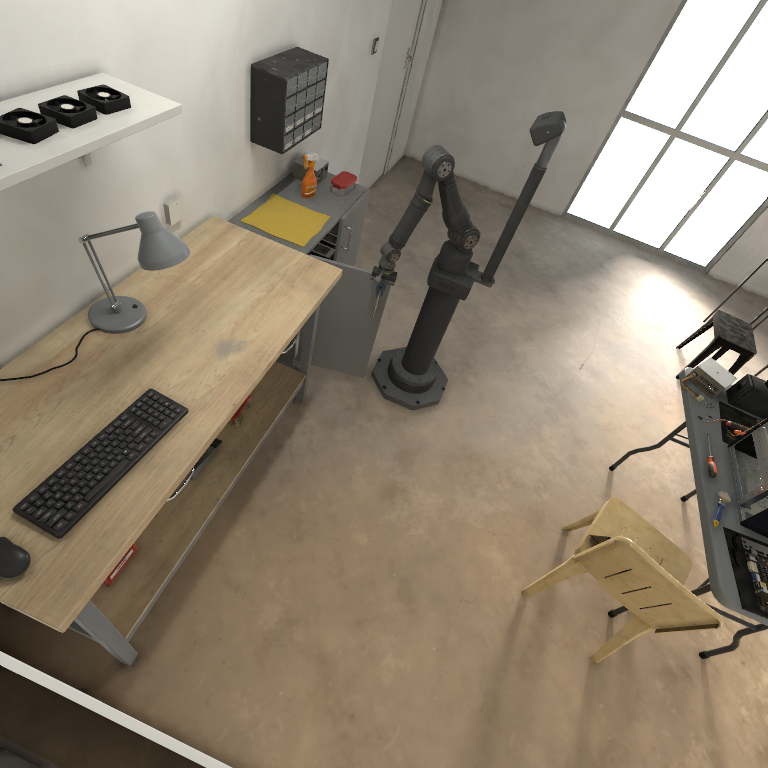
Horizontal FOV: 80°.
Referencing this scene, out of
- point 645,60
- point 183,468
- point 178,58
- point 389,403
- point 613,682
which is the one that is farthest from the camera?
point 645,60

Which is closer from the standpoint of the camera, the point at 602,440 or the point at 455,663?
the point at 455,663

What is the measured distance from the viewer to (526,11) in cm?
382.4

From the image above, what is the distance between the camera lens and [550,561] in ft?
7.448

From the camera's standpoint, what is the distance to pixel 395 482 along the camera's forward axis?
2358 mm

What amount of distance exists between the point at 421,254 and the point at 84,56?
2.836 m

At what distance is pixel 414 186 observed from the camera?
14.866 feet

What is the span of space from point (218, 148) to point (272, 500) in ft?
5.022

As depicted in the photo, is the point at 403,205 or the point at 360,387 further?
the point at 403,205

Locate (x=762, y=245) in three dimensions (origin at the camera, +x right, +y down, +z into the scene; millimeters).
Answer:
(3624, -1326, 4385)

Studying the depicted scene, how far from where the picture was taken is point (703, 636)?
219.9 centimetres

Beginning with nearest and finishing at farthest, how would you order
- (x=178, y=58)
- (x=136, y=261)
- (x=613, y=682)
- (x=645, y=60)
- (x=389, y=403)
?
(x=178, y=58) → (x=136, y=261) → (x=613, y=682) → (x=389, y=403) → (x=645, y=60)

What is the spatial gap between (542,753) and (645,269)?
4232mm

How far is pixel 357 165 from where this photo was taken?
359.9 centimetres

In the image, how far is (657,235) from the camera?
4.689 metres

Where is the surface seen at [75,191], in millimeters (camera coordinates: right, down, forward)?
(-874, -545, 1297)

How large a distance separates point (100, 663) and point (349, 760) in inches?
37.20

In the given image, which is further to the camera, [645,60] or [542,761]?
[645,60]

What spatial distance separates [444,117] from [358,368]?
10.899 feet

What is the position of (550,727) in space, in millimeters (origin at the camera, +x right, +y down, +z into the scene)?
(659, 1359, 1812)

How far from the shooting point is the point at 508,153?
4.591 metres

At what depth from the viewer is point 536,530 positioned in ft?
7.756

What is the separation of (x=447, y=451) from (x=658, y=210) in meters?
3.725
